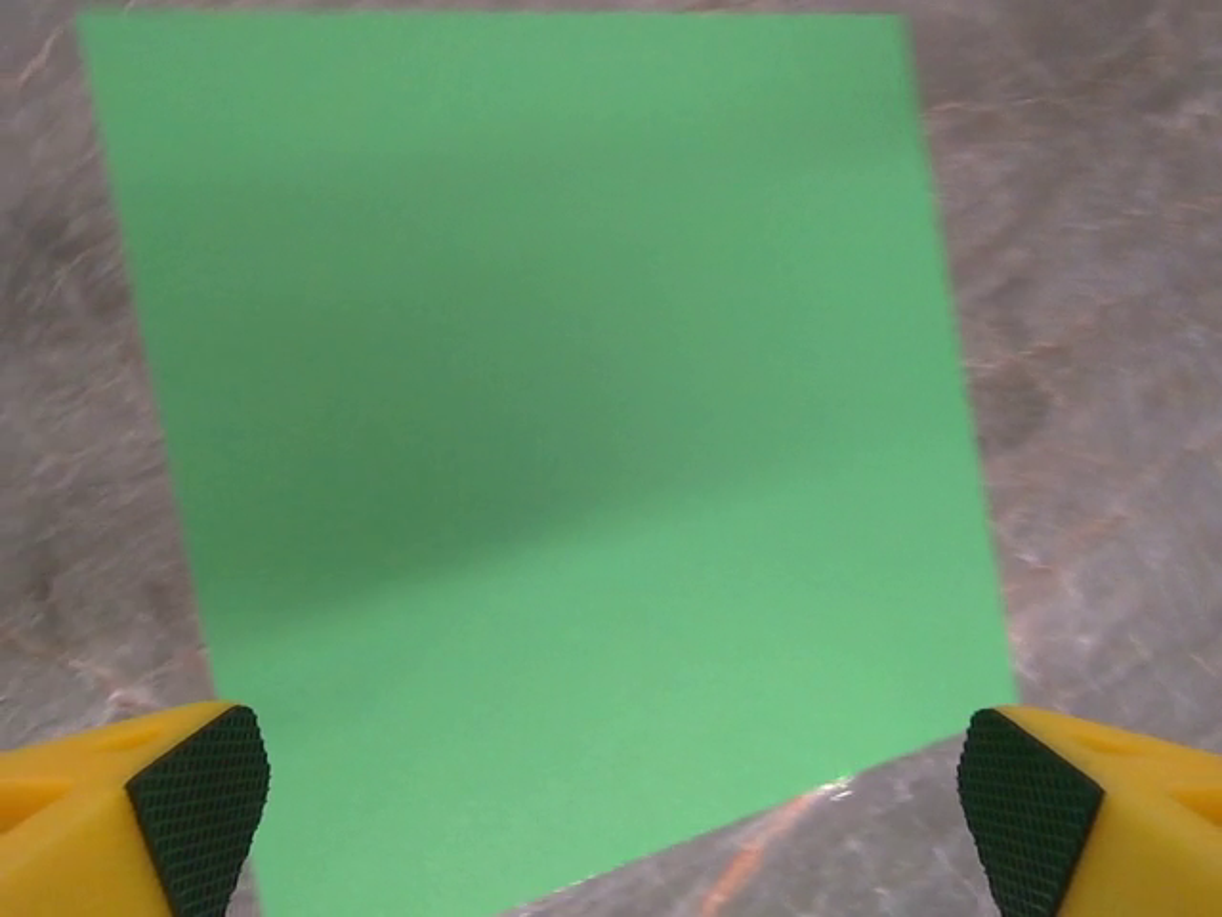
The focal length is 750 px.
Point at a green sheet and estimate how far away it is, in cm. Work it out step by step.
Location: (548, 319)
Opposite edges: (176, 484), (956, 346)
Size in pixels = √((956 - 176)² + (484 - 346)²) = 792 px
Actual size ≈ 18.8 cm
Distance from the camera = focal length × actual size / size in pixels = 750 × 18.8 / 792 = 17.8 cm
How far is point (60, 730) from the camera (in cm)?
13.3
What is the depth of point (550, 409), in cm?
16.4
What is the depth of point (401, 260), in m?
0.155
